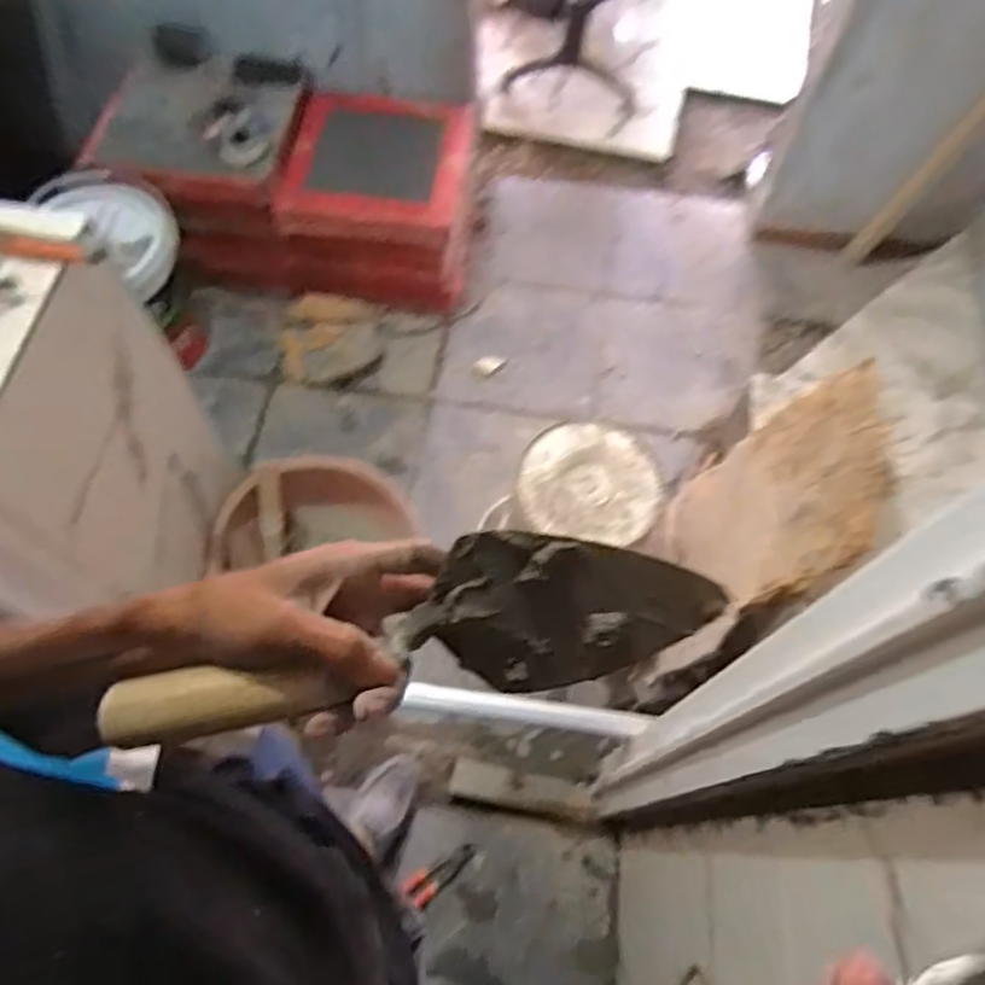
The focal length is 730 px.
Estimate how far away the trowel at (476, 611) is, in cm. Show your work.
Opposite edges: (107, 690), (727, 607)
Physical size: about 30.1 cm
Size in the image = sqrt((727 - 107)^2 + (690 - 607)^2) = 626 px
Depth = focal length * physical size / size in the image = 730 * 30.1 / 626 = 35.1 cm
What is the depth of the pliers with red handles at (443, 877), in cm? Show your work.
Opposite edges: (409, 903), (470, 843)
Physical size: about 15.2 cm
Size in the image = sqrt((470 - 409)^2 + (903 - 843)^2) = 86 px
Depth = focal length * physical size / size in the image = 730 * 15.2 / 86 = 129.0 cm
